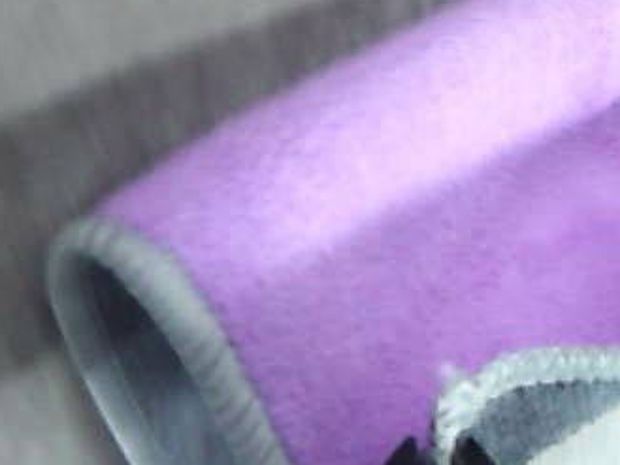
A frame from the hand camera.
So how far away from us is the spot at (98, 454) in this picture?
14.1cm

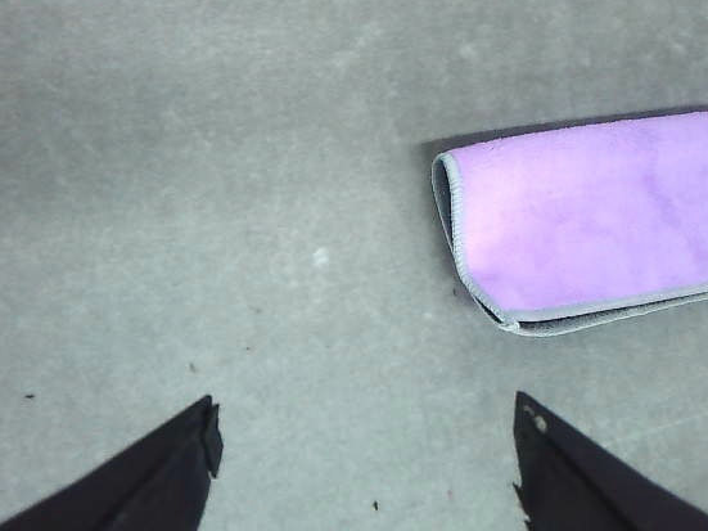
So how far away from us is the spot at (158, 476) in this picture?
9.2cm

